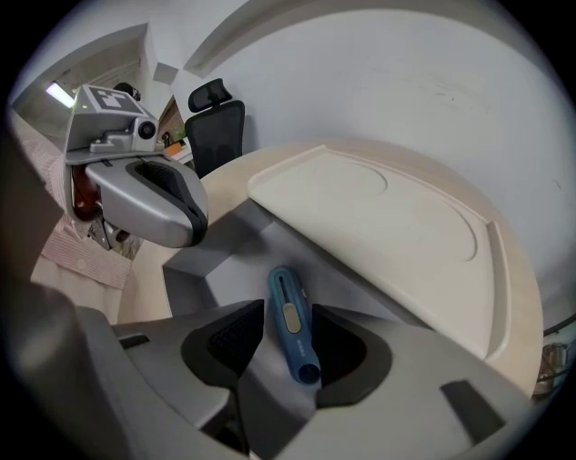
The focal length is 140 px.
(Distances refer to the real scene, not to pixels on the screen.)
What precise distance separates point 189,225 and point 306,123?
776mm

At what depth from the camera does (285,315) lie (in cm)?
9.4

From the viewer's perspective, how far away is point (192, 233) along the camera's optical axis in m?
0.084

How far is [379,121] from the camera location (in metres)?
0.409

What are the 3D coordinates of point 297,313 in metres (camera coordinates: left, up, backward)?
(-0.007, -0.063, -0.095)

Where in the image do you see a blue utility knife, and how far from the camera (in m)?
(289, 325), 0.091 m

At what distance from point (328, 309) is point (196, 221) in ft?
0.353

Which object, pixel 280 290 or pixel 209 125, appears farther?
pixel 209 125

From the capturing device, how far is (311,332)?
86 millimetres

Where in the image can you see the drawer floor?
(225, 270)

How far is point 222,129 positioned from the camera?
0.684 m

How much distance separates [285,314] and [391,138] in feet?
2.195

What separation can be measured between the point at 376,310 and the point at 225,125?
102.7 cm

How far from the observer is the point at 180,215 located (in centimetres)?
7.9

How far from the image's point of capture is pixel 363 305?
0.118m

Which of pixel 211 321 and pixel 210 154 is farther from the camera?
pixel 210 154

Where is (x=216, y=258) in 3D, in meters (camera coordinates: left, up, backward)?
(0.089, -0.036, -0.157)

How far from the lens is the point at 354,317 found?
6.4 cm

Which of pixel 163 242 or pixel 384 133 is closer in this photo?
pixel 163 242
